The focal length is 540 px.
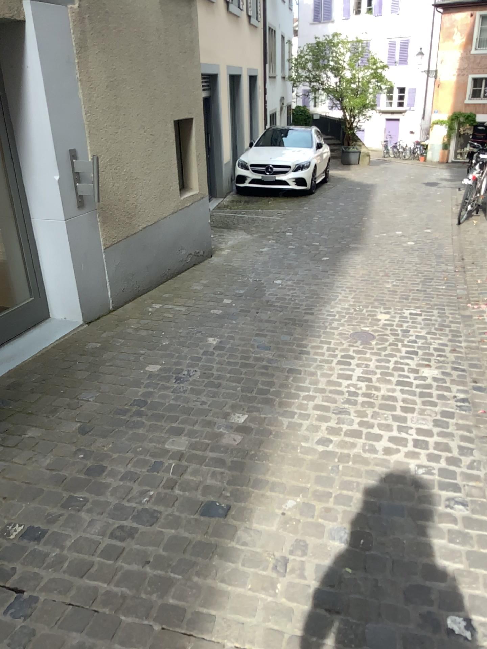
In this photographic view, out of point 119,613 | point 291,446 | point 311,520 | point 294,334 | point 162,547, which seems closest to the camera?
point 119,613

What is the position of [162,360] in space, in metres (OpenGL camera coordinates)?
(-0.54, -0.29, -3.59)

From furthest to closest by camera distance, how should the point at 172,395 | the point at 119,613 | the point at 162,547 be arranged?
the point at 172,395 → the point at 162,547 → the point at 119,613

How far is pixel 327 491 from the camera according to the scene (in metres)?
2.32

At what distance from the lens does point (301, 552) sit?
200 cm

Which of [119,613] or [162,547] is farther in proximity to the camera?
[162,547]

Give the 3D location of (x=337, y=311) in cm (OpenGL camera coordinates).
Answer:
(78, 5, -441)

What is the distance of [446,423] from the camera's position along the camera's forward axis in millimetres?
2832

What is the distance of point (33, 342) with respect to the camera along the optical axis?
12.5ft

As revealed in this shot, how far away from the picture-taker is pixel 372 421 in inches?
112

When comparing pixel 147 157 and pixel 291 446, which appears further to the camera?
pixel 147 157

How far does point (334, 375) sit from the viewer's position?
3.37 meters

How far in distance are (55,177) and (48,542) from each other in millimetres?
2485

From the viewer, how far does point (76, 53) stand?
369 cm

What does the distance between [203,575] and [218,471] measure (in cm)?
60

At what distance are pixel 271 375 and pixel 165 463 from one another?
3.54ft

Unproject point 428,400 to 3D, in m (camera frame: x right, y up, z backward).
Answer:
(1.06, -0.47, -3.06)

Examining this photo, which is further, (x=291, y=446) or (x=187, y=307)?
(x=187, y=307)

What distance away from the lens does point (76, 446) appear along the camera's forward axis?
2.65m

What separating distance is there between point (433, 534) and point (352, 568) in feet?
1.25

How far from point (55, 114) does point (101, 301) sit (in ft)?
4.78

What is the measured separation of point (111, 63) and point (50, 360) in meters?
2.29

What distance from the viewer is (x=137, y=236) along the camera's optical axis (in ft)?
15.6
